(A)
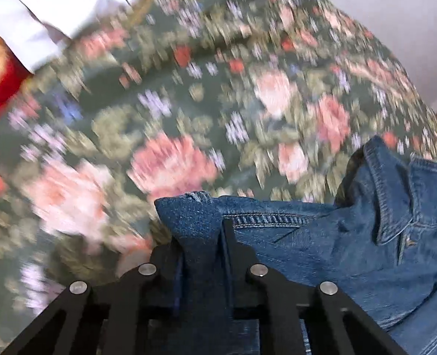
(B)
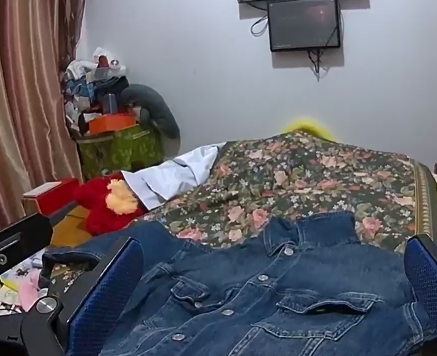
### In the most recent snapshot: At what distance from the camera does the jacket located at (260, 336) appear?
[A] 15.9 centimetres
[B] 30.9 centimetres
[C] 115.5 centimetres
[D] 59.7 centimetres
B

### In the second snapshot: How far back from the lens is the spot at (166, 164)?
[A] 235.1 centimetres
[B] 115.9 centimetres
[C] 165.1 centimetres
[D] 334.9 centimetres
B

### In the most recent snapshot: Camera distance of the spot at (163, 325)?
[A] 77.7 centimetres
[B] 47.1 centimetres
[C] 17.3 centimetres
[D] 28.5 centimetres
B

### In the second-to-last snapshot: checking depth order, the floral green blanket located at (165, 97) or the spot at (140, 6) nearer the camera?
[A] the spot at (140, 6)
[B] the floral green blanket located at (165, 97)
B

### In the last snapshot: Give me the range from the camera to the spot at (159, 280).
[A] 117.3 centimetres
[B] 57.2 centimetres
B

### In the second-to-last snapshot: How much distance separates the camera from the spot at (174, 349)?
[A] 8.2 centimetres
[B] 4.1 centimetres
A

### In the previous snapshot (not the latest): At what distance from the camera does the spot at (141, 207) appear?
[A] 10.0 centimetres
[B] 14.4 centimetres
B

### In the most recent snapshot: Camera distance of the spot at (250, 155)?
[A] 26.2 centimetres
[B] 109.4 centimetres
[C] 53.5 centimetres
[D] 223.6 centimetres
B

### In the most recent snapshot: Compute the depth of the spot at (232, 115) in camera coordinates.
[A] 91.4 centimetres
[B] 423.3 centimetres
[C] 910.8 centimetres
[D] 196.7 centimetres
D

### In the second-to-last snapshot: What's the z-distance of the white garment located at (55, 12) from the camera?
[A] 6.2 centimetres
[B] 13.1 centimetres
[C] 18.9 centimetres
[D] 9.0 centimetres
C

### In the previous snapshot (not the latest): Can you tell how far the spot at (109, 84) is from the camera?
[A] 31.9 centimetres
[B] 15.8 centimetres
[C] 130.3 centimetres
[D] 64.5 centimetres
B

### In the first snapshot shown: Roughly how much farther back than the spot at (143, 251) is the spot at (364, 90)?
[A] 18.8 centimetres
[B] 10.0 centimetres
B

